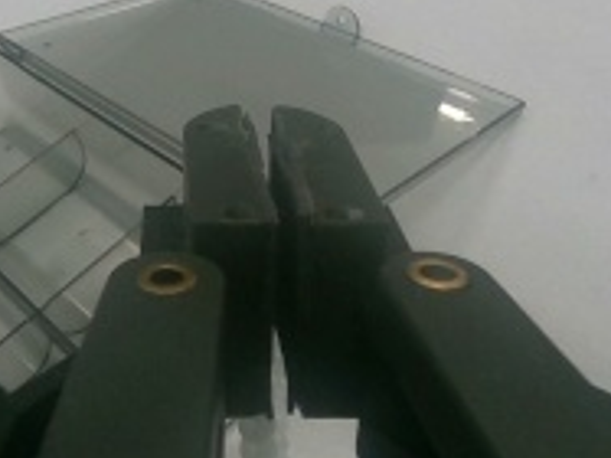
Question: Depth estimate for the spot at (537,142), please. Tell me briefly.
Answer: Approximately 10.9 inches.

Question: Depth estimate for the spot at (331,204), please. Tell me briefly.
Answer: Approximately 3.2 inches.

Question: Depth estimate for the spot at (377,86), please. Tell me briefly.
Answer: Approximately 12.0 inches.

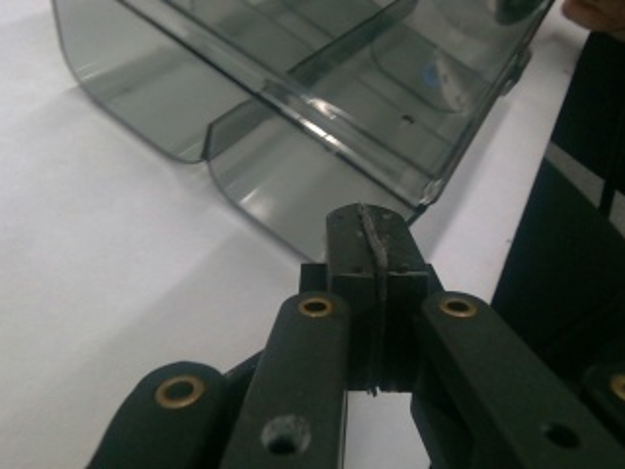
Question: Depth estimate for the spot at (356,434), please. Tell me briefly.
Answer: Approximately 4.5 inches.

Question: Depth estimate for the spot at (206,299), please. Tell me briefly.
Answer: Approximately 4.7 inches.

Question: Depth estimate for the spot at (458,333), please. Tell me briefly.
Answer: Approximately 2.5 inches.

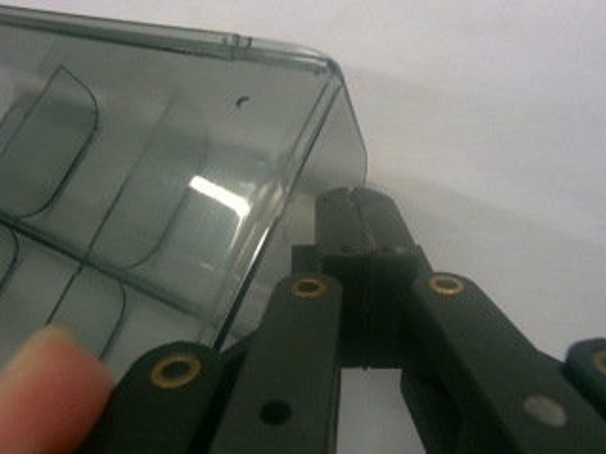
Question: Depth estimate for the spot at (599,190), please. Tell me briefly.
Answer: Approximately 4.3 inches.

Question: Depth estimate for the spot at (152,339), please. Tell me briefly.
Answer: Approximately 5.4 inches.

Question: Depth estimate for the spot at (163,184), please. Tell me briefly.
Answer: Approximately 6.4 inches.

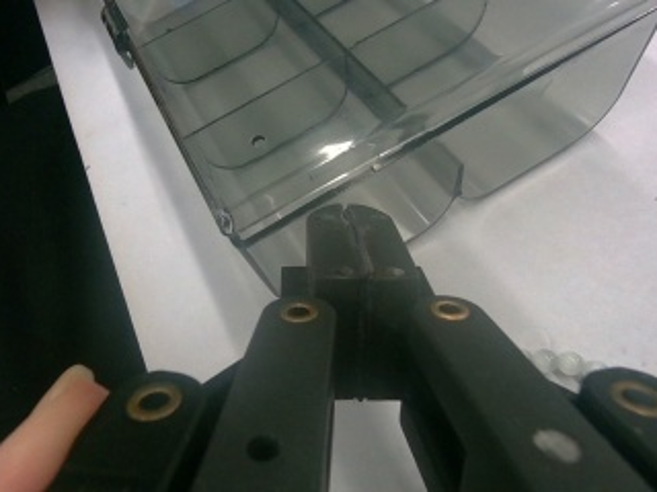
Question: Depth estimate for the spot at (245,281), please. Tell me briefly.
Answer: Approximately 5.6 inches.

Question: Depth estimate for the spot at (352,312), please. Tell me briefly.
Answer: Approximately 3.1 inches.

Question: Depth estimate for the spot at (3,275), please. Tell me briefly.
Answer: Approximately 9.0 inches.

